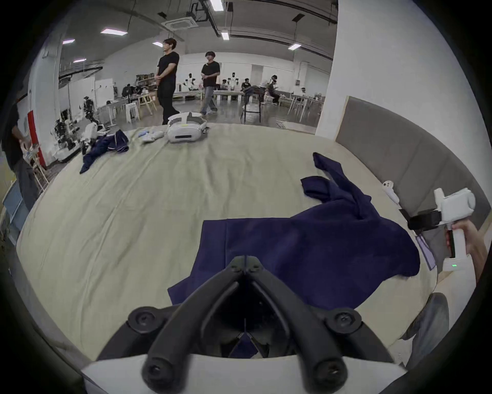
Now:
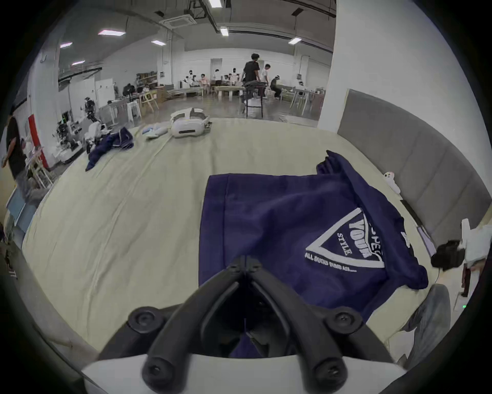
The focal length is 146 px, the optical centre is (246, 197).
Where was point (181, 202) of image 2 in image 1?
[175, 213]
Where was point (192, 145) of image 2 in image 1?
[188, 150]
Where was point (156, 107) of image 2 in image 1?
[154, 110]
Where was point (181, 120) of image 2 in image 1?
[177, 124]
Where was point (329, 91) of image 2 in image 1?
[328, 98]
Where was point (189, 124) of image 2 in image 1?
[186, 129]
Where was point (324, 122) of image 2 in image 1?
[322, 129]
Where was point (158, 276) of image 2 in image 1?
[150, 291]
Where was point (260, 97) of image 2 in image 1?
[258, 102]
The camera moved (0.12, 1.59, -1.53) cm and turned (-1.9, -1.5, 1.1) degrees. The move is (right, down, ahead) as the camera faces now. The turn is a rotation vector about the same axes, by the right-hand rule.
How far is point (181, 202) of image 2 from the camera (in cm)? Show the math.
In image 1: (175, 213)
Lens distortion: too large to triangulate
Depth by eye ≈ 32.1 cm
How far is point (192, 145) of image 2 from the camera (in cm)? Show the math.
In image 1: (188, 150)
Lens distortion: too large to triangulate
Depth by eye ≈ 53.3 cm
